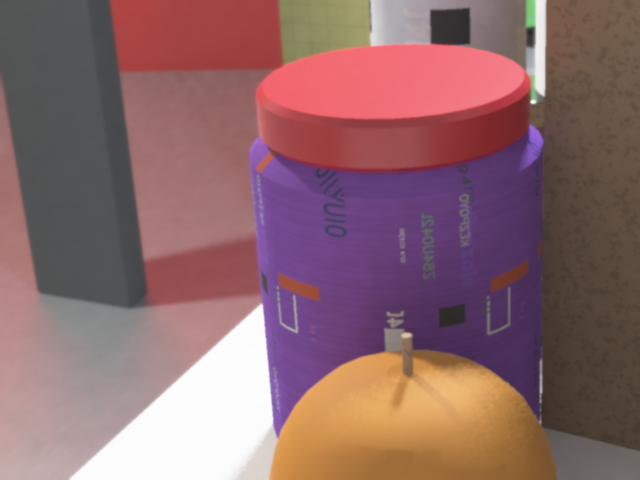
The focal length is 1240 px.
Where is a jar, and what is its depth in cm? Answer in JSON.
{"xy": [398, 213], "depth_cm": 32.3}
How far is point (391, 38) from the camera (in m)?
0.51
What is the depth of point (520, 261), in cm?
34.5
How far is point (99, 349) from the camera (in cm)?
212.9
